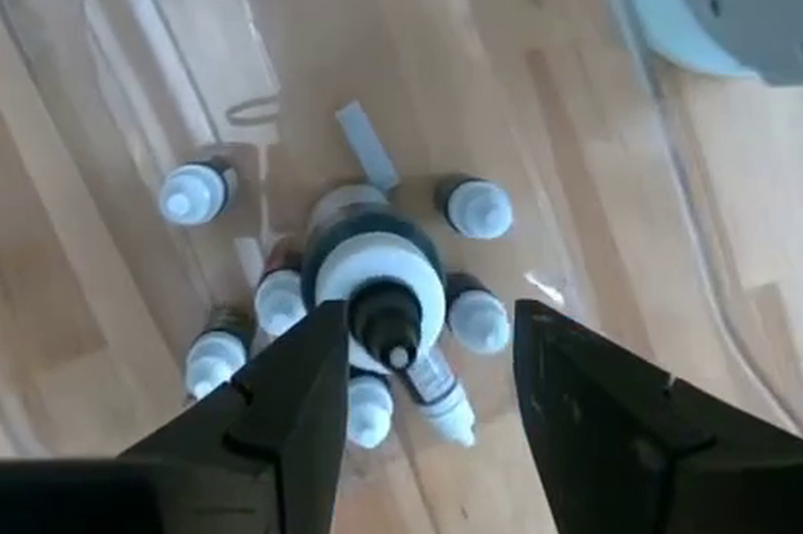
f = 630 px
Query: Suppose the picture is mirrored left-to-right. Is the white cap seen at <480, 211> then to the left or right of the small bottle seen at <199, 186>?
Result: Left.
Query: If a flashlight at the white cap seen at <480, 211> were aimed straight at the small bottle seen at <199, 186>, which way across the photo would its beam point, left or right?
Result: Left.
